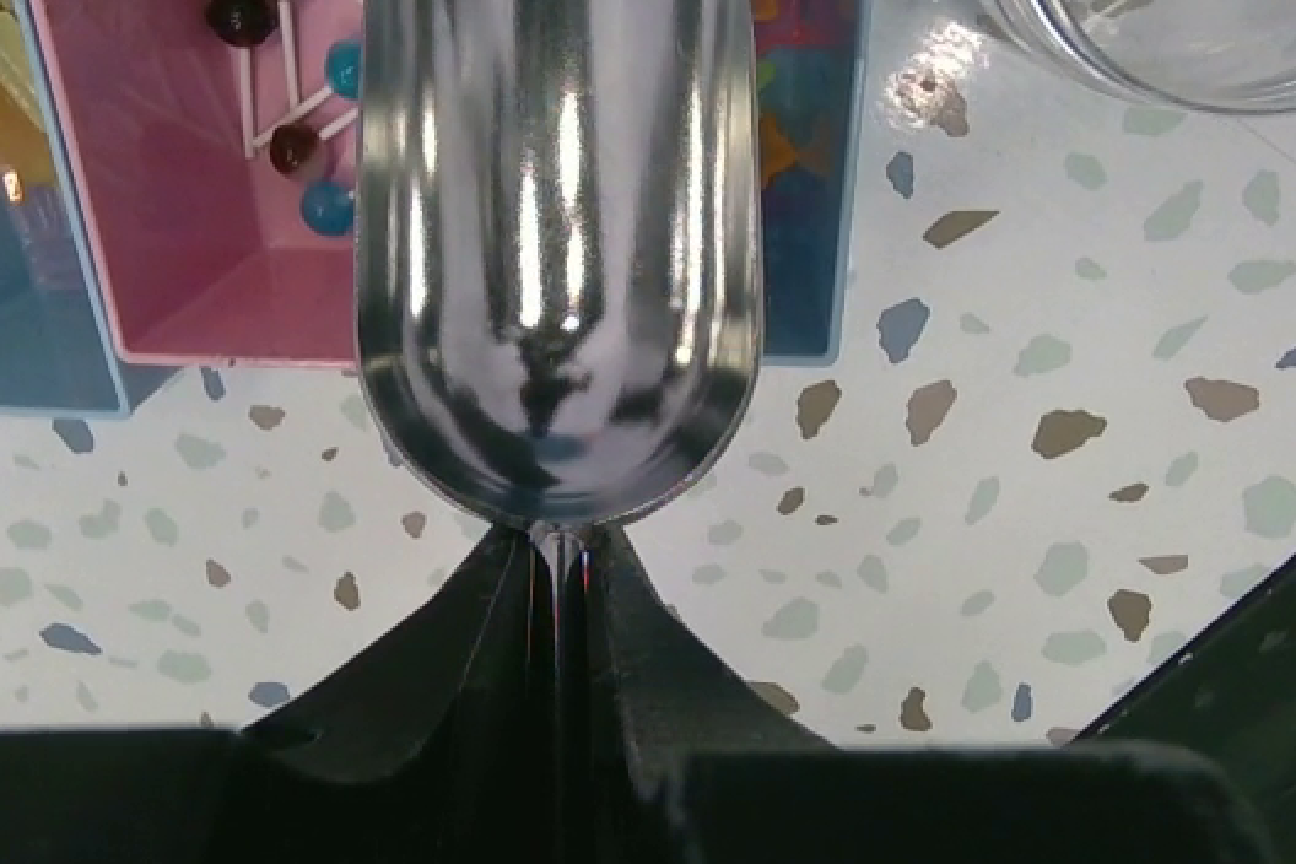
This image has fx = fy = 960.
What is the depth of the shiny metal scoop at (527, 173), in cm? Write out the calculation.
True size ≈ 5.4 cm
Endpoints: (359, 173), (757, 173)
Size in pixels = 757 - 359 = 398 px
Depth = focal length * true size / size in pixels = 960 * 5.4 / 398 = 13.0 cm
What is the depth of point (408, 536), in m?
0.302
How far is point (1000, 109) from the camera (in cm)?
23.0
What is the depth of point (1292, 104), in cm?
11.9
